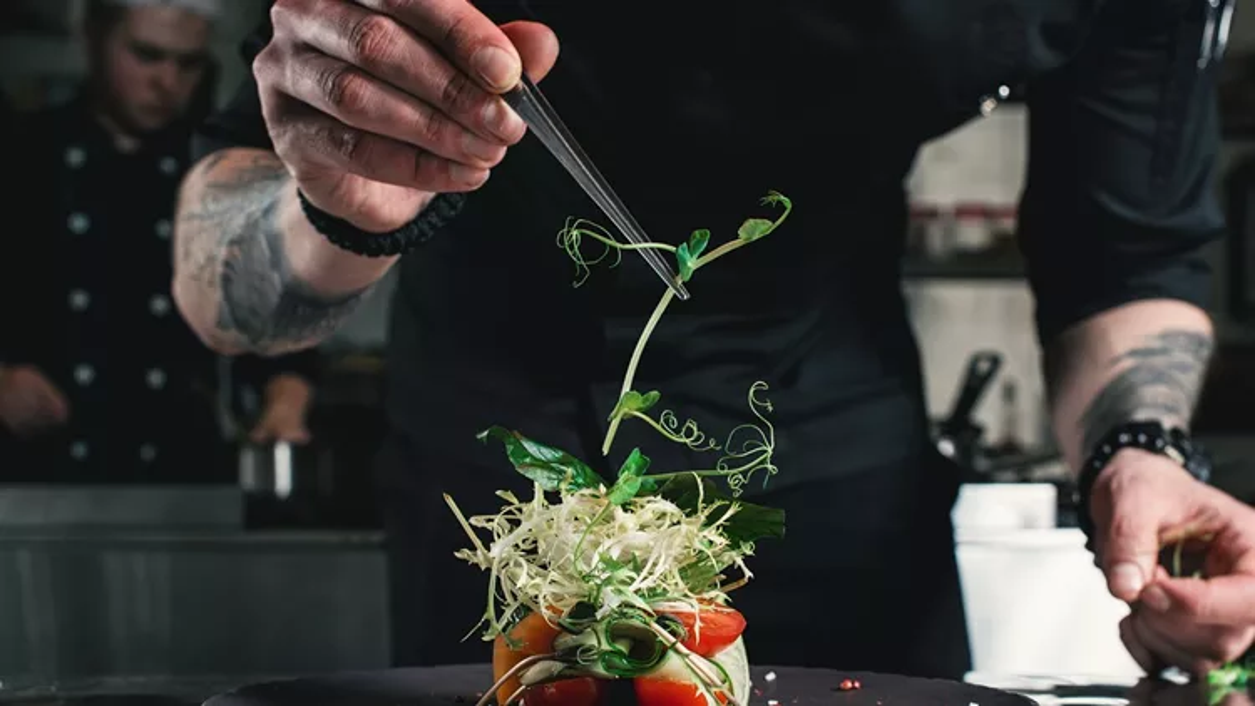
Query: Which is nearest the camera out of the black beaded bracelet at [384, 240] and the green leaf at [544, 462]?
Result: The green leaf is in front.
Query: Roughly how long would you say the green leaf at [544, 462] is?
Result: It comes to about 5.5 centimeters.
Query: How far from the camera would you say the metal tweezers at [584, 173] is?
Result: 94.8 centimeters or so.
